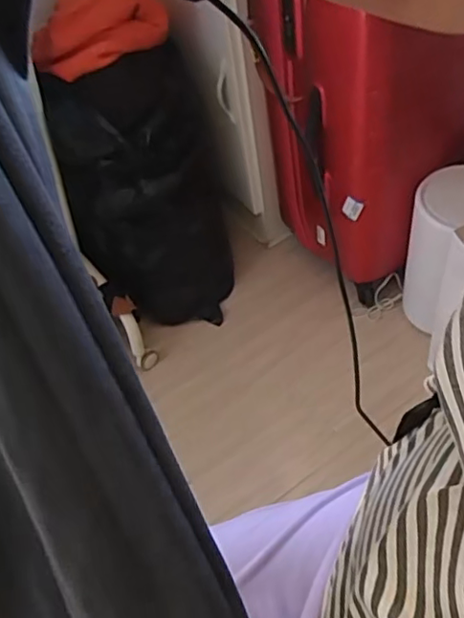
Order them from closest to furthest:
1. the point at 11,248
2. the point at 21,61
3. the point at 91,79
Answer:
the point at 11,248
the point at 21,61
the point at 91,79

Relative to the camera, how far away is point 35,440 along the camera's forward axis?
12.03 inches

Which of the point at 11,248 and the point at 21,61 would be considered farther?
the point at 21,61

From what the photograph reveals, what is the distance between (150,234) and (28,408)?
3.171 ft

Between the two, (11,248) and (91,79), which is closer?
(11,248)

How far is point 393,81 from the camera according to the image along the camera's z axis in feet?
3.051

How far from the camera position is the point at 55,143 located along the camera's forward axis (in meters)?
1.073

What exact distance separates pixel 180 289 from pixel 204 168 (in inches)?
10.47

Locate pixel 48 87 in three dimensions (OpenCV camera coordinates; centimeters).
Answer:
(-30.7, -37.4, 108.1)

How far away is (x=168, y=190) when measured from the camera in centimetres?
120.2

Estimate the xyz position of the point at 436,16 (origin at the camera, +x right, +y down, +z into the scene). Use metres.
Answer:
(0.120, -0.168, 0.347)

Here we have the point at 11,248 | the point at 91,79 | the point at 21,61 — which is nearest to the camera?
the point at 11,248

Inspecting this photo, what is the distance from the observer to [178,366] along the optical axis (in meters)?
1.294

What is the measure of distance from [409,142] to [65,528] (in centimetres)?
92.6

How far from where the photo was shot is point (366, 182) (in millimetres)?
1058

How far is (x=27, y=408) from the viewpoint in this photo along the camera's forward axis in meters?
0.302

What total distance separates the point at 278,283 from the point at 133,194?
0.419 m

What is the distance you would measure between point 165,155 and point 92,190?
15.0 centimetres

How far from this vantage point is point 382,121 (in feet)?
3.202

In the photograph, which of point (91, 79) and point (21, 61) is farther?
point (91, 79)

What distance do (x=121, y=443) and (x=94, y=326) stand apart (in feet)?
0.199

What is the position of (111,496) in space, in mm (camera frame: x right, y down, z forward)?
(-60, 97, 307)

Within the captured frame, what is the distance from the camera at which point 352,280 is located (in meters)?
1.253
